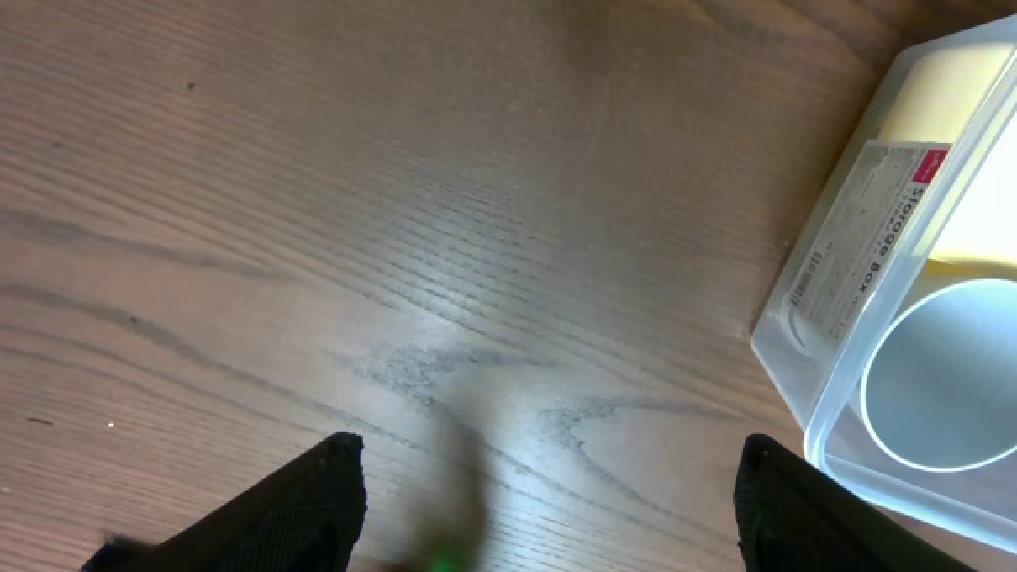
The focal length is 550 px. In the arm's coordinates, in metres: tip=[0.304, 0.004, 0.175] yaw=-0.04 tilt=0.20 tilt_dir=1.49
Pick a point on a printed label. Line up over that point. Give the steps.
Printed label: at (895, 169)
Where the gripper would land: (537, 242)
Gap right in the picture ~ 0.138 m
Gap up in the picture ~ 0.043 m
Picture right, in the arm's axes = (cos(yaw), sin(yaw)) = (cos(-0.04), sin(-0.04)) = (0.999, -0.040)
Picture up, in the arm's axes = (-sin(yaw), cos(yaw)) = (0.040, 0.999)
Move = gap right * picture right + gap up * picture up = 0.138 * (0.999, -0.040) + 0.043 * (0.040, 0.999) = (0.140, 0.037) m
New position = tip + move = (0.304, 0.004) + (0.140, 0.037) = (0.444, 0.041) m
Distance to move = sqrt(0.140**2 + 0.037**2) = 0.145 m
Lined up before the move (within 0.02 m)? 0.145 >= 0.02, so no
